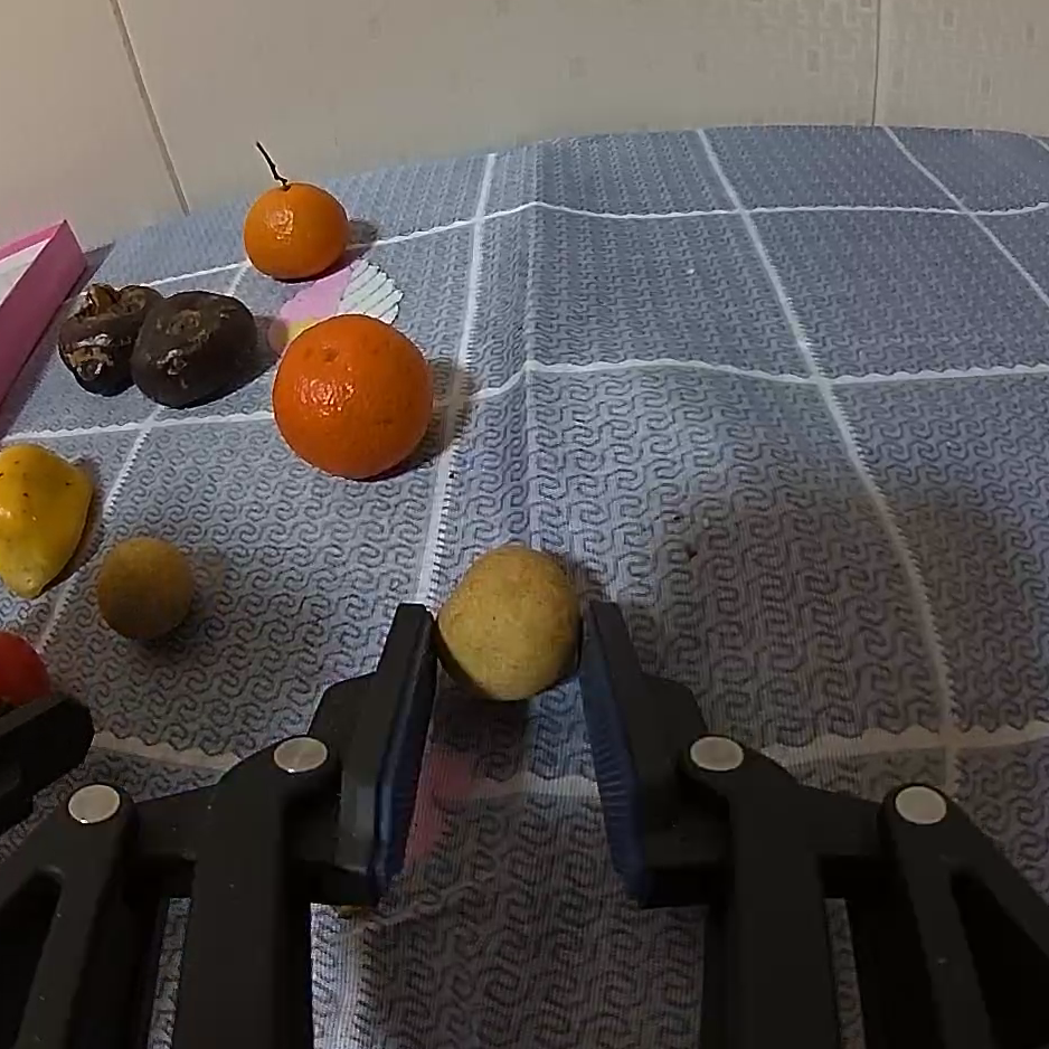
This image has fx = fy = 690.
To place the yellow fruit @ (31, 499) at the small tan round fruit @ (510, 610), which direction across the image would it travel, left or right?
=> right
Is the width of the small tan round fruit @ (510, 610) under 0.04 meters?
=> yes
